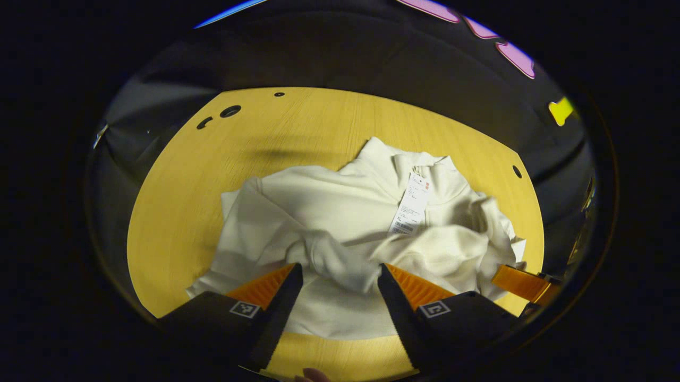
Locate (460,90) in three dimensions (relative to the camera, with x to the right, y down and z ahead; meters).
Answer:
(0.284, -0.280, 0.247)

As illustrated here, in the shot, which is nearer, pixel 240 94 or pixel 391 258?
pixel 391 258

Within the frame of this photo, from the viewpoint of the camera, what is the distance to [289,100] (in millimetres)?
318

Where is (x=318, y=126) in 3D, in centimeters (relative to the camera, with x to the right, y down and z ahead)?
(-3.9, -14.2, 28.2)

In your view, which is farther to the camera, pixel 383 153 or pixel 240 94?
pixel 240 94

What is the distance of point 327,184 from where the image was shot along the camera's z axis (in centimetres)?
21.6

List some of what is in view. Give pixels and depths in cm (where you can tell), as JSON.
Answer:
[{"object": "white paper tag", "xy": [410, 203], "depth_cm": 22.0}, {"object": "yellow wooden worktop", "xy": [175, 212]}]

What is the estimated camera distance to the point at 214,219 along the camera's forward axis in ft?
0.616

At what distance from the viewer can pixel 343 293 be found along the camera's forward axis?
5.83 inches

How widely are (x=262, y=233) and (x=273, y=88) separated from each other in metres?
0.419

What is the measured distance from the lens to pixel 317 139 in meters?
0.266

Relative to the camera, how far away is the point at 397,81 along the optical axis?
0.951 feet

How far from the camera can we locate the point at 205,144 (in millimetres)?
248

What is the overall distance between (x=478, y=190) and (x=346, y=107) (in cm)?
33.9

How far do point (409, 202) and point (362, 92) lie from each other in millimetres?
329

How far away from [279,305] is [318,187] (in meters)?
0.163

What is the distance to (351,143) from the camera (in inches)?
10.60

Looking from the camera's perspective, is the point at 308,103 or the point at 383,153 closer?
the point at 383,153
